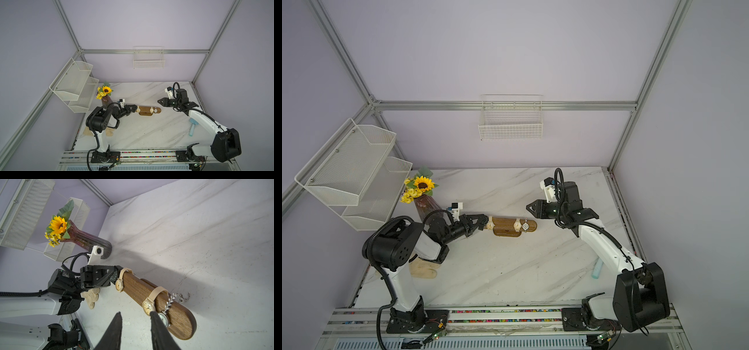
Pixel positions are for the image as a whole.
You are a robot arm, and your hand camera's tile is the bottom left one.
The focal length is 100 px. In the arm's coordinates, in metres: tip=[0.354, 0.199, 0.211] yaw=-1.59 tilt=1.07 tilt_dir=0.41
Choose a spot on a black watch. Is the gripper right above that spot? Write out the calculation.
Black watch: pixel (114, 275)
Going straight down, the gripper lands at: (172, 315)
Offset right in the picture ≈ -0.161 m
Offset up in the picture ≈ 0.100 m
Picture right, in the arm's axes = (cos(yaw), sin(yaw)) = (cos(-1.59), sin(-1.59)) = (-0.019, -1.000)
Picture up, in the arm's axes = (-sin(yaw), cos(yaw)) = (1.000, -0.019)
Move = offset right * picture right + offset up * picture up = -0.161 * (-0.019, -1.000) + 0.100 * (1.000, -0.019) = (0.103, 0.159) m
New position = tip + move = (0.354, 0.199) + (0.103, 0.159) = (0.457, 0.358) m
Length of the move = sqrt(0.103^2 + 0.159^2) = 0.189 m
Lined up (within 0.02 m)? 0.189 >= 0.02, so no
